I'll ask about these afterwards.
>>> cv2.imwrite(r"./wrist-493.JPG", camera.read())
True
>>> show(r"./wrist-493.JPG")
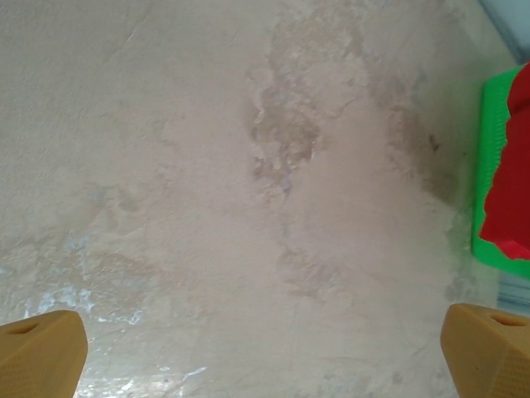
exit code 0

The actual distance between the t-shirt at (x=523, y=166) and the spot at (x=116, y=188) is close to 14in.
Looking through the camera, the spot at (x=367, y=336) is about 16in away.
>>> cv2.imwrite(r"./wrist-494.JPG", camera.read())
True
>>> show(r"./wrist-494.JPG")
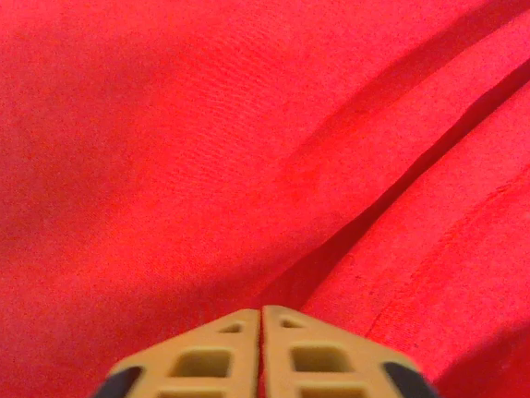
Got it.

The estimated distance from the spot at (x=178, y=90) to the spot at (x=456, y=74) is 4in.
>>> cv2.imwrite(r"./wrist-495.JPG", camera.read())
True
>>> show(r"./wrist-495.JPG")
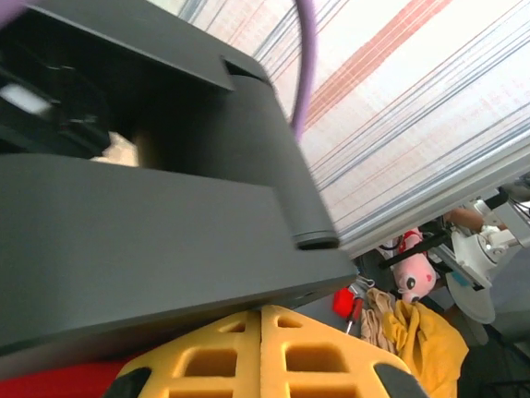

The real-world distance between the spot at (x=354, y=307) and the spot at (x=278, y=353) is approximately 27in.
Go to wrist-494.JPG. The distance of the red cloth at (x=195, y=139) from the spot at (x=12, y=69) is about 3in.
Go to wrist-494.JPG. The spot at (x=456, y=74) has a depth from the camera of 5in.
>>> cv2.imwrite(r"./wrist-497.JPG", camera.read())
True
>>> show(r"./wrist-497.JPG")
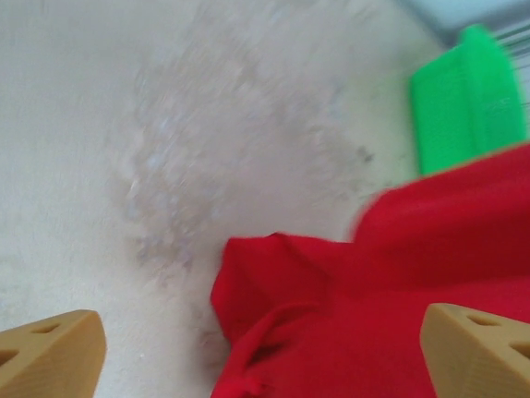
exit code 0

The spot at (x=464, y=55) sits 19in from the camera.
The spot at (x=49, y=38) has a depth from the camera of 9in.
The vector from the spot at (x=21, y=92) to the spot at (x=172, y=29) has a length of 5in.
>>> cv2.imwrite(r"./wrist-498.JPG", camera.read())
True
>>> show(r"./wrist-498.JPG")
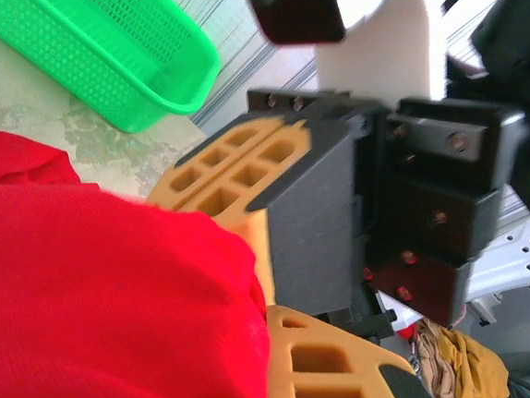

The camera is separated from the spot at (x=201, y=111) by 27in.
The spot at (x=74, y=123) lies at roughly 17in from the camera.
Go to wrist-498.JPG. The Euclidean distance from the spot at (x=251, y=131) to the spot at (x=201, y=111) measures 23in.
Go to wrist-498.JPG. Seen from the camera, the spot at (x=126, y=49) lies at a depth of 23in.
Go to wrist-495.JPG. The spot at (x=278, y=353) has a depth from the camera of 3in.
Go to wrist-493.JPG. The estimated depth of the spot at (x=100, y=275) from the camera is 9in.
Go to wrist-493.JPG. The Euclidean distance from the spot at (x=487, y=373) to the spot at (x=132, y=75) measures 9in.
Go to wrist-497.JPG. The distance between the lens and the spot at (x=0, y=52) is 8in.
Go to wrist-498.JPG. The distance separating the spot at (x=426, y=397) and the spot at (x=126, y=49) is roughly 25in.
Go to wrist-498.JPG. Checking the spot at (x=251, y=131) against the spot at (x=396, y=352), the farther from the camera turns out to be the spot at (x=396, y=352).
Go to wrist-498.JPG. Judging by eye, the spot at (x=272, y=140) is 4in from the camera.
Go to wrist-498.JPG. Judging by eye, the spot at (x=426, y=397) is 2in from the camera.
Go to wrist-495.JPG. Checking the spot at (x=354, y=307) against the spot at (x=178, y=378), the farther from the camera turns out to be the spot at (x=354, y=307).
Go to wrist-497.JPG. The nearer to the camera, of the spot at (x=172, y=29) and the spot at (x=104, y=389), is the spot at (x=104, y=389).
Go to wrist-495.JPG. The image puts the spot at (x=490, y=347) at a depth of 104in.
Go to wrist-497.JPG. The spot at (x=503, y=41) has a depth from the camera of 27in.
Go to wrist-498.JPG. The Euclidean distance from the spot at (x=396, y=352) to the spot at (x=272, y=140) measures 28in.
